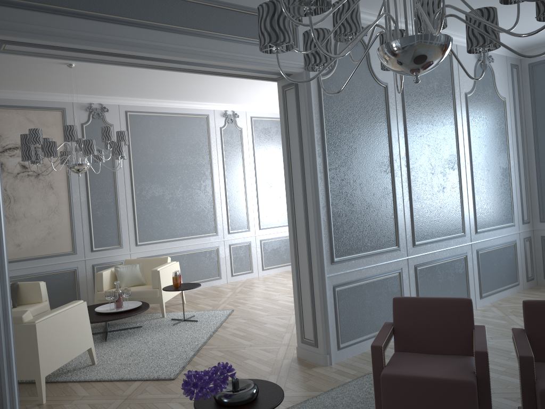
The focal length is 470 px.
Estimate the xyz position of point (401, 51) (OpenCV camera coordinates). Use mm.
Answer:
(393, -441, 1438)

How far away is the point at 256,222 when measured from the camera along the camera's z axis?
25.0ft

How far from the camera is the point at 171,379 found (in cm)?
347

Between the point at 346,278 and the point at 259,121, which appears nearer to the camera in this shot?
the point at 346,278

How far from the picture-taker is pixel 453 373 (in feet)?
7.60

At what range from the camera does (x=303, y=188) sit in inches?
140

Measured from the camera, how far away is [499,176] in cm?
513

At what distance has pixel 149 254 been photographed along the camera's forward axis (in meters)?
6.51

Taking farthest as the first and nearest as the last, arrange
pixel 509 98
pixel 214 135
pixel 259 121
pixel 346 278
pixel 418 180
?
pixel 259 121
pixel 214 135
pixel 509 98
pixel 418 180
pixel 346 278

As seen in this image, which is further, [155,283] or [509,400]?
[155,283]

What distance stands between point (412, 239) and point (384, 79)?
1.41 meters

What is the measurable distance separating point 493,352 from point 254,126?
5.12 m

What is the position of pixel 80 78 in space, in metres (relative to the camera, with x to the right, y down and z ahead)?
(-2.12, -1.30, 5.21)

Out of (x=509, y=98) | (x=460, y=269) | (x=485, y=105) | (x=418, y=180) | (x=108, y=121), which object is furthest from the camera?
(x=108, y=121)

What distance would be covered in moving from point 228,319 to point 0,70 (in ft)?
11.3

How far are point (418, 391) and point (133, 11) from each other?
255 cm

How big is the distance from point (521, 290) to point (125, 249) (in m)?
4.88

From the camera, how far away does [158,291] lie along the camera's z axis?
5.35m

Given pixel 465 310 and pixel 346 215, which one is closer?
pixel 465 310

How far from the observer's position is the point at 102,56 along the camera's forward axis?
2757 millimetres

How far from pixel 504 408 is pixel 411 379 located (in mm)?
774

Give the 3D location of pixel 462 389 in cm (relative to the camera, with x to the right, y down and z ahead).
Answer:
(89, 91, 223)

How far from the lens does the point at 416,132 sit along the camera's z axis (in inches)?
169
